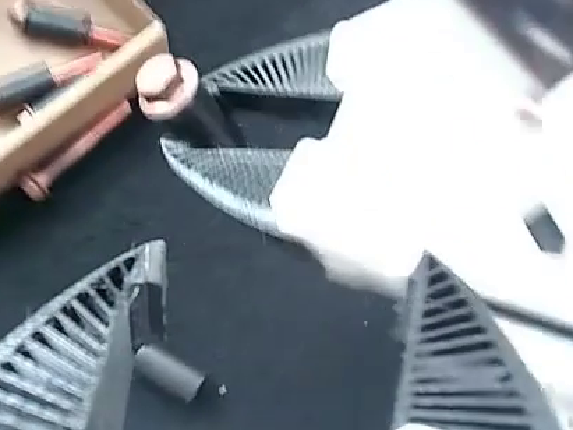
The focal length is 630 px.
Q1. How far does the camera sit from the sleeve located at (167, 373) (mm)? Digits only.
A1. 325

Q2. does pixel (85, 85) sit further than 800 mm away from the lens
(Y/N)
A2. N.

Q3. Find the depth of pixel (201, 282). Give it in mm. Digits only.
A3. 346

